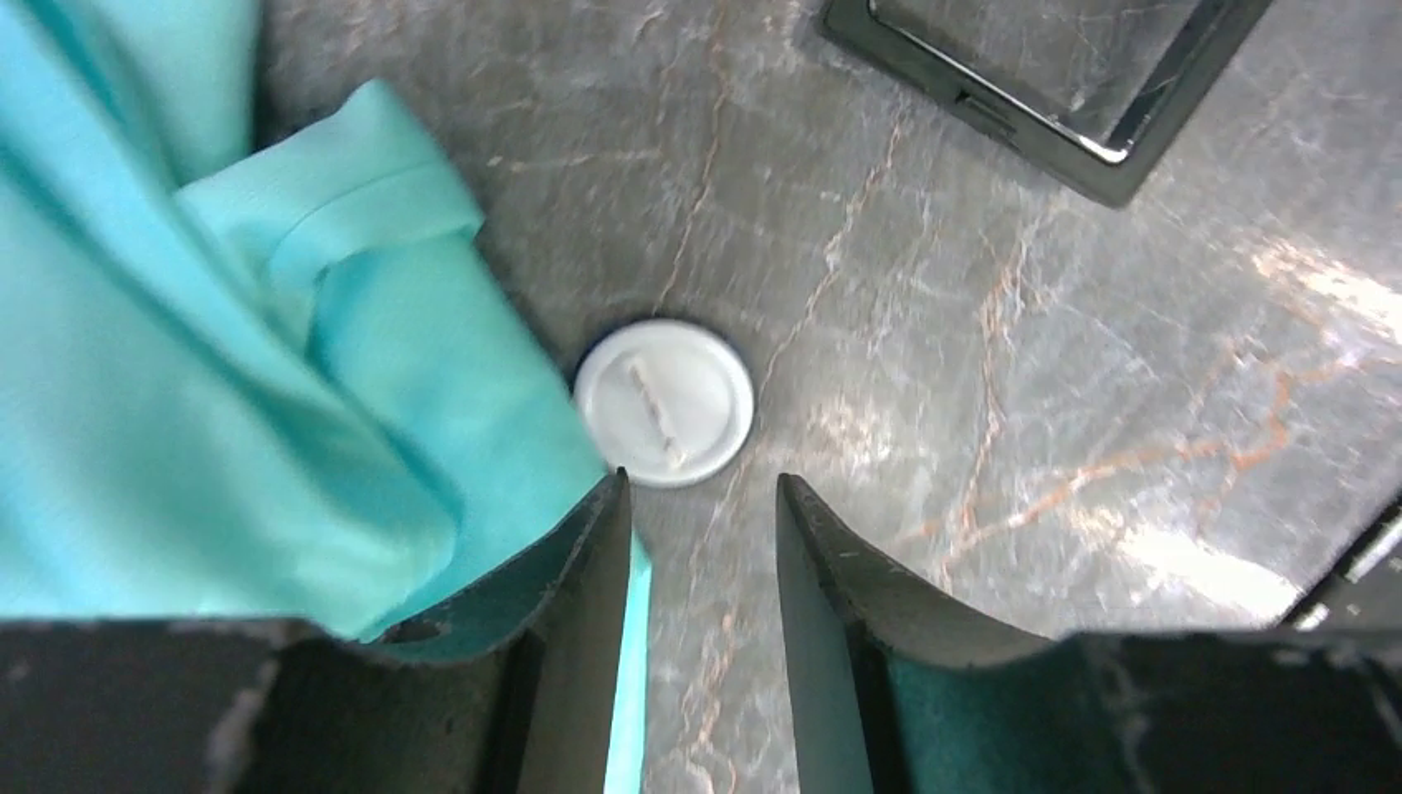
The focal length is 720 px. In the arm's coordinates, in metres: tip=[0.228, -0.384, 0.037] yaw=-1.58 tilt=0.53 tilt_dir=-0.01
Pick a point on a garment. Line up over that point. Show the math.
Garment: at (295, 439)
Going straight down, the gripper lands at: (704, 441)
Offset right in the image: about -0.083 m
Offset up in the image: about 0.012 m
Image right, in the arm's axes = (cos(yaw), sin(yaw)) = (cos(-1.58), sin(-1.58)) = (-0.009, -1.000)
Image up, in the arm's axes = (-sin(yaw), cos(yaw)) = (1.000, -0.009)
Move = offset right * image right + offset up * image up = -0.083 * (-0.009, -1.000) + 0.012 * (1.000, -0.009) = (0.013, 0.083) m
New position = tip + move = (0.228, -0.384) + (0.013, 0.083) = (0.241, -0.301) m
Distance to move = sqrt(0.013^2 + 0.083^2) = 0.084 m
Lined up to begin with (within 0.02 m)? 0.084 >= 0.02, so no
